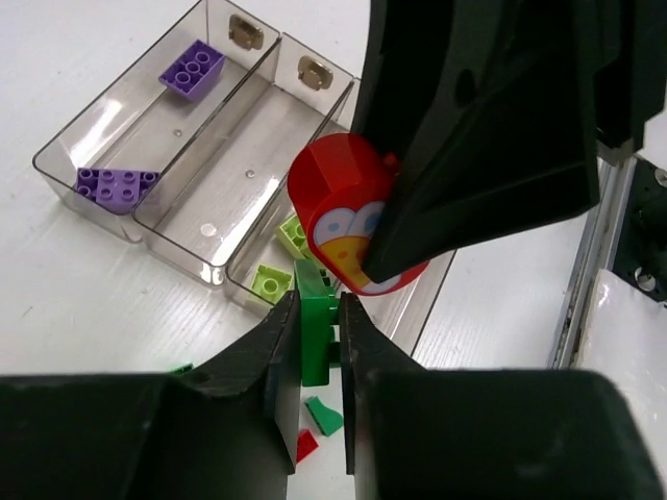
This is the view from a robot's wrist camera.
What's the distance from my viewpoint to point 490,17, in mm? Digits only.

84

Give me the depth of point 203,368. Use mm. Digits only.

80

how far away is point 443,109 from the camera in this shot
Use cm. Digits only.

10.7

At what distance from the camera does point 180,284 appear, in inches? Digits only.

13.5

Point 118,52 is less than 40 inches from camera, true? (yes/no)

Yes.

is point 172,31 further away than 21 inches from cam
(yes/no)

No.

